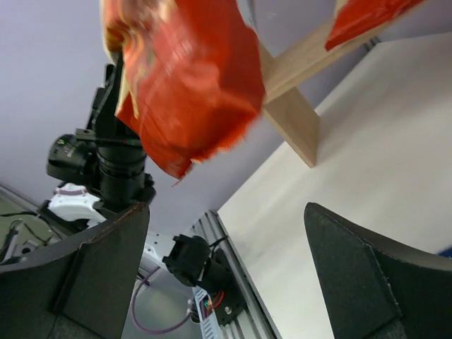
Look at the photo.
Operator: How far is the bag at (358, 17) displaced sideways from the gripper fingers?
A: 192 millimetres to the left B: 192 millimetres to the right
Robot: B: 192 millimetres to the right
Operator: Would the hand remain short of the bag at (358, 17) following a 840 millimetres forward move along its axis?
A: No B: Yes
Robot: A: No
